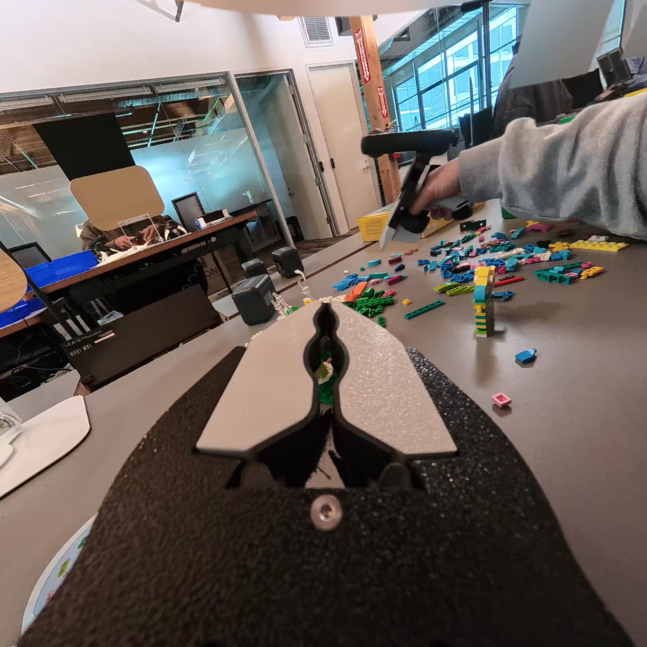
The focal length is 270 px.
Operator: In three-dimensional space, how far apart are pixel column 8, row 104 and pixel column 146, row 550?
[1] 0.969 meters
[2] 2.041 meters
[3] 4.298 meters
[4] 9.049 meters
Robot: [3] 4.298 meters
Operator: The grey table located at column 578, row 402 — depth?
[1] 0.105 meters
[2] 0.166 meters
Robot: [2] 0.166 meters
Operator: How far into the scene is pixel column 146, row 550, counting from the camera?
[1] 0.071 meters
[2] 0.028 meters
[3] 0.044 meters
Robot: [3] 0.044 meters
